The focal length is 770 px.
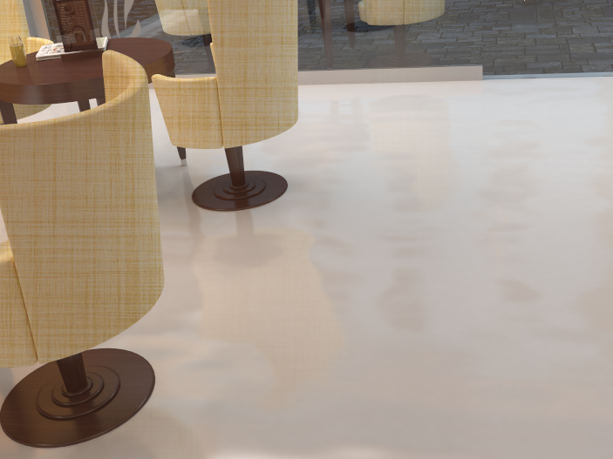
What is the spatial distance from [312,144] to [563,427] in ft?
8.31

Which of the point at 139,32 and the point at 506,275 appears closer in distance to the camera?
the point at 506,275

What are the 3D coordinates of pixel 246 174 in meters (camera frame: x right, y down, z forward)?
(-0.31, -0.29, 4.02)

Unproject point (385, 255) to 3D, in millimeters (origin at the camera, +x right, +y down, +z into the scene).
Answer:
(319, 104, 3107)

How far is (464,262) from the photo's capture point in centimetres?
299

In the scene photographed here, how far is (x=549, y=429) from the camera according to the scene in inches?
84.0

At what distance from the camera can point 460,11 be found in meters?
4.96

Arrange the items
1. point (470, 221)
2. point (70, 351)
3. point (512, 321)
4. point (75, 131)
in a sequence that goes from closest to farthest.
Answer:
point (75, 131) < point (70, 351) < point (512, 321) < point (470, 221)

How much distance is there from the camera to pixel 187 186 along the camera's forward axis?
3.97 meters

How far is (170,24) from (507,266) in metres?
3.51

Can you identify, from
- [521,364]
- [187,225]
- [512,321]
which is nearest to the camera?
[521,364]

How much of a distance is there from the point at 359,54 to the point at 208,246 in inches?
95.6

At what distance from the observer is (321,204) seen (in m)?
3.61

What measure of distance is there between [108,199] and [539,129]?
289cm

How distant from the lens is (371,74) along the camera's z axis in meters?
5.30

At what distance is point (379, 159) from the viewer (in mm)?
4035

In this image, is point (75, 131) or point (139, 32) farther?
point (139, 32)

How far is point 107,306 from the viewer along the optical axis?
2.08 m

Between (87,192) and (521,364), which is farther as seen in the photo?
(521,364)

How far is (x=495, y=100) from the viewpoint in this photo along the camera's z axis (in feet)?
15.5

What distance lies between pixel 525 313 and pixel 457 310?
0.23 m

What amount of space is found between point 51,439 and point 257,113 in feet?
5.33

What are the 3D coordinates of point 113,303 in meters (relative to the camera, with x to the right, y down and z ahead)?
(-0.51, 0.20, 2.10)
